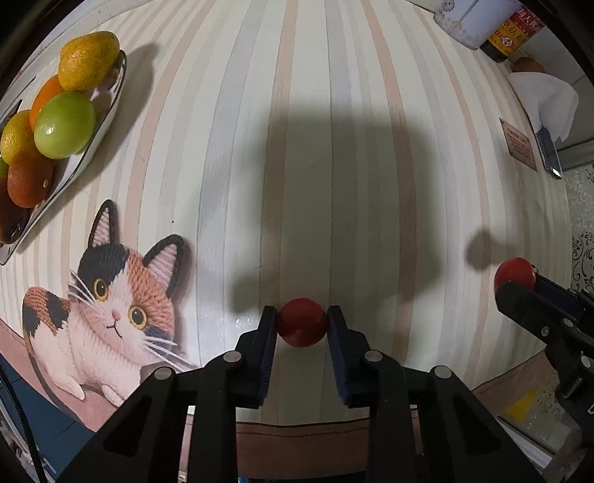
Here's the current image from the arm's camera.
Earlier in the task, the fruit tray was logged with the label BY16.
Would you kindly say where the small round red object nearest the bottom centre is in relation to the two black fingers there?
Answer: Between the tips of the two fingers.
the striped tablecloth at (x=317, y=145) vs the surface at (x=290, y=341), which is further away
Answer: striped tablecloth at (x=317, y=145)
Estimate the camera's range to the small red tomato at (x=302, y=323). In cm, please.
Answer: 11.1
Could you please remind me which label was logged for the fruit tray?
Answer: The fruit tray was logged with the label BY16.
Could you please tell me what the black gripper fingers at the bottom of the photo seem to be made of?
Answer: They seem to be made of black plastic.
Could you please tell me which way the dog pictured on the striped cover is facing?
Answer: It's a cat, not a dog.
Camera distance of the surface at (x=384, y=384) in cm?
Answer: 5.8
